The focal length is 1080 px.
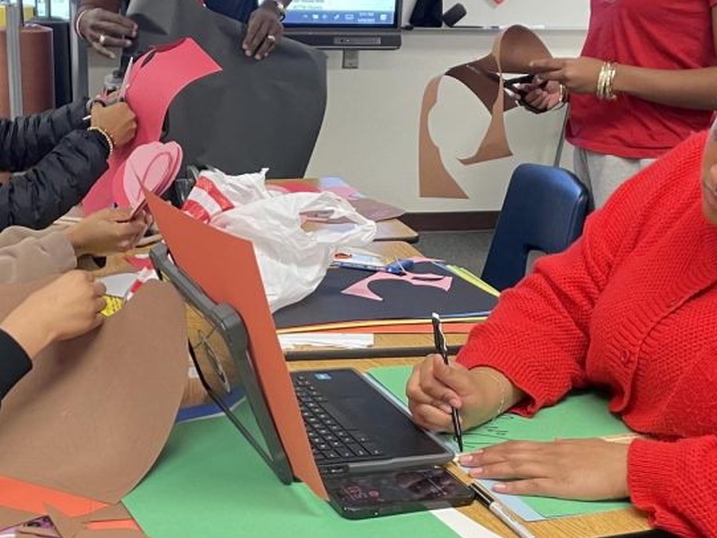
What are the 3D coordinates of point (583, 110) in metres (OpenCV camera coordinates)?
(0.55, -0.39, 2.70)

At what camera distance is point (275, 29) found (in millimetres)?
2584

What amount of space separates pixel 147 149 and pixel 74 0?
98 centimetres

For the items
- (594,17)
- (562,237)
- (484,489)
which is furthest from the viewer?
(594,17)

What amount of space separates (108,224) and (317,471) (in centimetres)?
94

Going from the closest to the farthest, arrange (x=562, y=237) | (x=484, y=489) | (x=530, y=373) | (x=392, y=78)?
(x=484, y=489) → (x=530, y=373) → (x=562, y=237) → (x=392, y=78)

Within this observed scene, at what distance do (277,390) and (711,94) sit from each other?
1707mm

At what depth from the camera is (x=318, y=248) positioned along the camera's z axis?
2.00 m

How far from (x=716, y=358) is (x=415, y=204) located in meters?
3.93

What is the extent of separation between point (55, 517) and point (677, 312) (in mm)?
814

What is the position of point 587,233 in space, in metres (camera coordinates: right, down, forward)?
(0.34, -0.05, 1.67)

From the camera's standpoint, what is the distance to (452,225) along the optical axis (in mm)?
5344

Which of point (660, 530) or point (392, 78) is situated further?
point (392, 78)

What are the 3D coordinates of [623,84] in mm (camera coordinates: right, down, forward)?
(591, -413, 2487)

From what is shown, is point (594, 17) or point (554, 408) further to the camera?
point (594, 17)

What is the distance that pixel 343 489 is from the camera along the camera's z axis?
119 cm

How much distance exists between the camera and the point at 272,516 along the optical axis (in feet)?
3.74

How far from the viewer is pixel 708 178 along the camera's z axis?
1305 millimetres

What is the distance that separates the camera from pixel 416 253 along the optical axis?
234 centimetres

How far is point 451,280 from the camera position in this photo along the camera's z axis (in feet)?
6.91

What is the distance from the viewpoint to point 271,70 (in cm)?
260

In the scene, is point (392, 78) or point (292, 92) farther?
point (392, 78)

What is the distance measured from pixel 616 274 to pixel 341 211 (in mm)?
925
